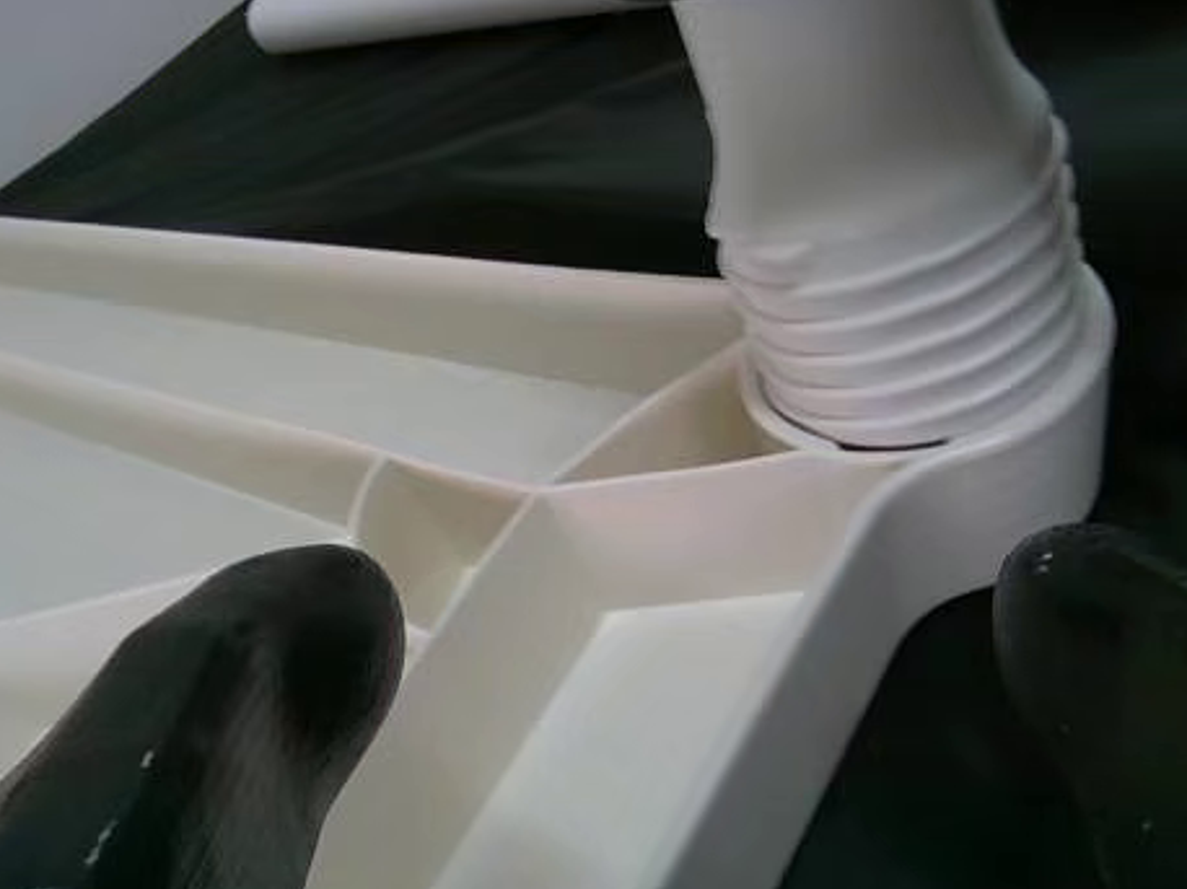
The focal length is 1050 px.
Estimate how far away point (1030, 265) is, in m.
0.141
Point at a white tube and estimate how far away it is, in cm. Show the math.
Location: (892, 208)
Edge pixels: (720, 242), (1064, 156)
Size in pixels = √((1064 - 720)² + (242 - 156)²) = 355 px
True size ≈ 4.6 cm
Depth = focal length × true size / size in pixels = 1050 × 4.6 / 355 = 13.6 cm
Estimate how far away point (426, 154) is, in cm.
33.9
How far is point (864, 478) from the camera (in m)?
0.157
